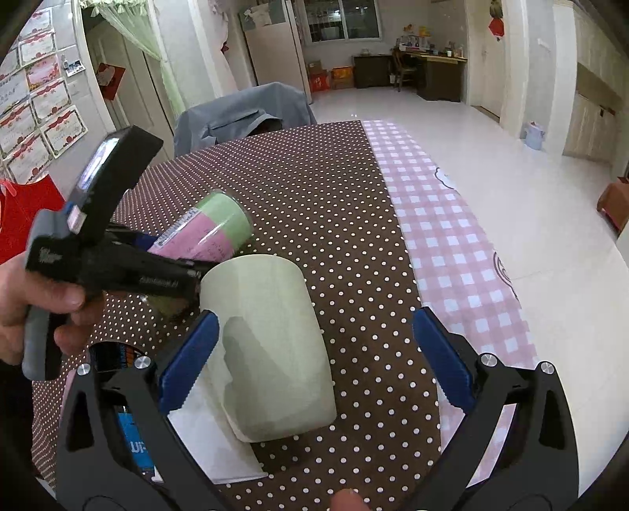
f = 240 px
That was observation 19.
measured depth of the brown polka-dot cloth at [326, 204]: 0.289 m
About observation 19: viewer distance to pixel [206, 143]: 0.687 m
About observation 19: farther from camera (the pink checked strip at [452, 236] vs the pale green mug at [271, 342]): the pink checked strip
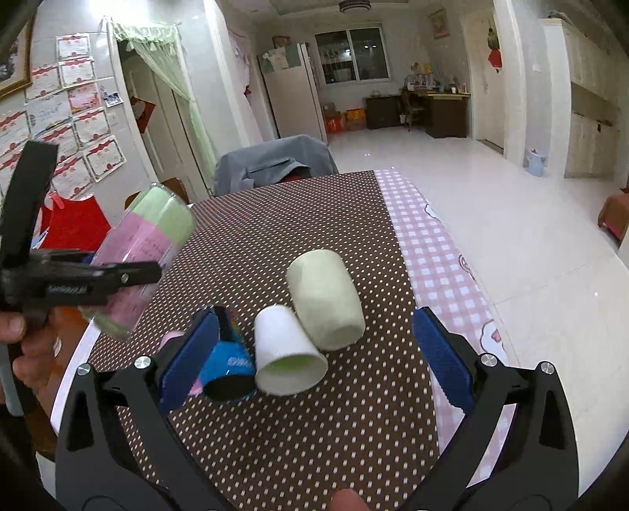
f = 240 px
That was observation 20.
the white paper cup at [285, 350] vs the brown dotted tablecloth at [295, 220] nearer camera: the white paper cup
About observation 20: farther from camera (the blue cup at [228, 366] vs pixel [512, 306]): pixel [512, 306]
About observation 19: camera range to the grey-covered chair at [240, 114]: 0.690 m
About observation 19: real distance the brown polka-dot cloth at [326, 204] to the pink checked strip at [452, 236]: 0.149 m
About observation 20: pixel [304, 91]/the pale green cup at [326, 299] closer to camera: the pale green cup at [326, 299]
